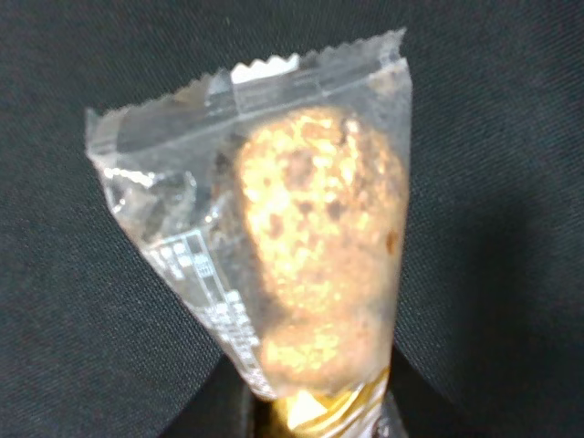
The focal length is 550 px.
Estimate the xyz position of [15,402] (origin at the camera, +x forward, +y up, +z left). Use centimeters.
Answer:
(27.2, -8.9, 13.5)

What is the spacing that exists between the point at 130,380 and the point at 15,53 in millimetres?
157

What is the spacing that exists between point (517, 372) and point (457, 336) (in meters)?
0.032

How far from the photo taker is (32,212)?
25.6cm

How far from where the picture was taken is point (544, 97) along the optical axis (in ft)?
0.773

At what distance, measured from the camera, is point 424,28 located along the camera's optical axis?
234mm

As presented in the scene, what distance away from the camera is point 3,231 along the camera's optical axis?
258 millimetres

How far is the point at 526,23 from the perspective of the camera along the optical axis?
23.1cm

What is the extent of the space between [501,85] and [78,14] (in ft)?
0.597

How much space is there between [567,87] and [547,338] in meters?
0.110

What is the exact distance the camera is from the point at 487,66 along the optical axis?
235mm

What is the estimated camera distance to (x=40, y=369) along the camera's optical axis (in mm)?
269

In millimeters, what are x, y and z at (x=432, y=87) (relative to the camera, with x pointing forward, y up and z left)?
(237, 56, -59)

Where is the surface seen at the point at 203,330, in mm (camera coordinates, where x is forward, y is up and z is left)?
(261, -52, 43)

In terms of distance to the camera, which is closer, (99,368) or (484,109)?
(484,109)

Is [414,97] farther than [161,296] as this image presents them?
No

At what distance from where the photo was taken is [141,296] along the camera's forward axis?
26.0 cm

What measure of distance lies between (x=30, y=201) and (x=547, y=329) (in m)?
0.240

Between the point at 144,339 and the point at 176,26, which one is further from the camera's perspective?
the point at 144,339

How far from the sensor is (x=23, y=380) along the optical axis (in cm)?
27.0

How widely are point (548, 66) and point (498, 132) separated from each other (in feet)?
0.108
